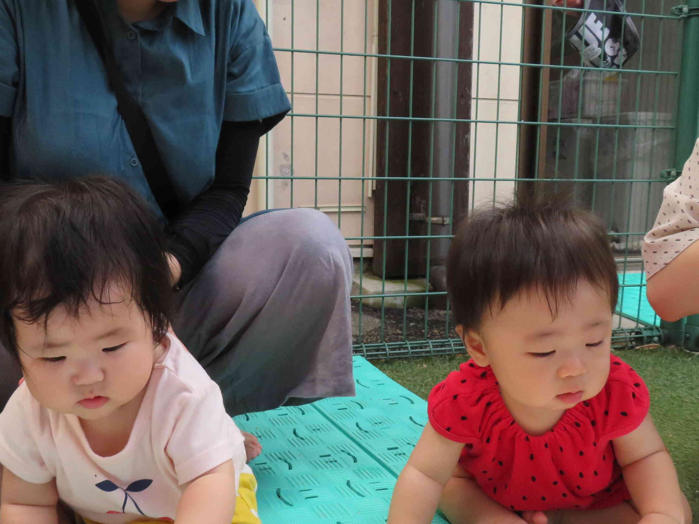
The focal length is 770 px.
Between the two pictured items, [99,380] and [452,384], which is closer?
[99,380]

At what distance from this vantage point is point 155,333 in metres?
0.75

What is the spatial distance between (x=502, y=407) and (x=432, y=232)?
1652 mm

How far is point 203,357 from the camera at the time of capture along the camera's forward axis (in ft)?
3.57

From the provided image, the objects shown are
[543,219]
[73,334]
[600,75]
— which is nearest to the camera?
[73,334]

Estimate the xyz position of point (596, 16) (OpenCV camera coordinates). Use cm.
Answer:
(65, -64, 209)

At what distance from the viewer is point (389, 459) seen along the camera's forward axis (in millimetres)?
1168

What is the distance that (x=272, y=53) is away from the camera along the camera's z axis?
3.92 ft

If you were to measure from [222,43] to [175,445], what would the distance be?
0.61 meters

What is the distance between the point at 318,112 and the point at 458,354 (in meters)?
0.74

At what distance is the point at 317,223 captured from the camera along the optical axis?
1075 mm

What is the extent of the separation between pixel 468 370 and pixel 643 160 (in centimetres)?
143

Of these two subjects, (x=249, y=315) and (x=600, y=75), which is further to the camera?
(x=600, y=75)

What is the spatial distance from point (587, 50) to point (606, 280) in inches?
57.9

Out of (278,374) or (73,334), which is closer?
(73,334)

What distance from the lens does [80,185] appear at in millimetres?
719

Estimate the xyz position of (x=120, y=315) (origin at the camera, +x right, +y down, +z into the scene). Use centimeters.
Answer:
(-21, 5, 68)

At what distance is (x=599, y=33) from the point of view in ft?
6.78

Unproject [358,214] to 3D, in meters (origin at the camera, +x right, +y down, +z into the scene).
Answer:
(0.03, -0.16, 2.71)

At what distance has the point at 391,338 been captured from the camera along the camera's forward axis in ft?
6.66

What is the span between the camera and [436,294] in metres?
1.91

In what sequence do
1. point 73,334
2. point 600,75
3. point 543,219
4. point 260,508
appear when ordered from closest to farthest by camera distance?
point 73,334 < point 543,219 < point 260,508 < point 600,75

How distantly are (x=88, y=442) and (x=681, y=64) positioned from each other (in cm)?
170
